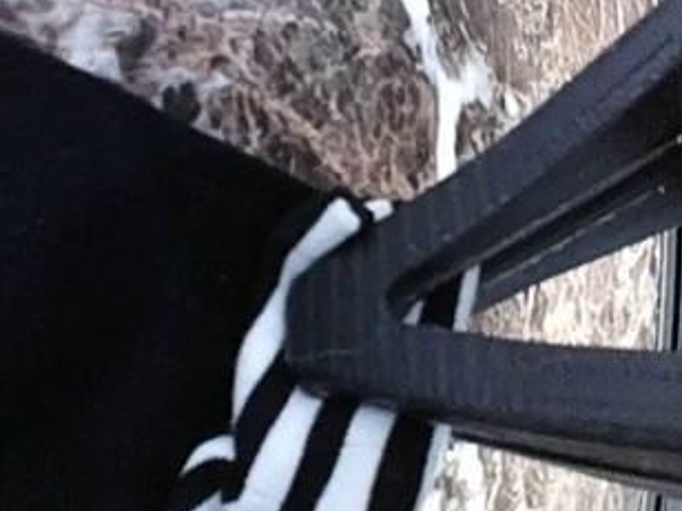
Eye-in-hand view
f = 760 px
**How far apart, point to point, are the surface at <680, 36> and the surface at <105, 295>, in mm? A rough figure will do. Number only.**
75

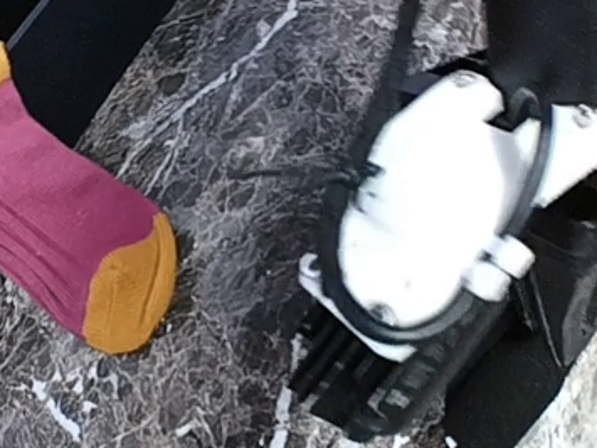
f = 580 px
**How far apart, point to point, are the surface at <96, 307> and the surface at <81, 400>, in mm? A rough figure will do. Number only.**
44

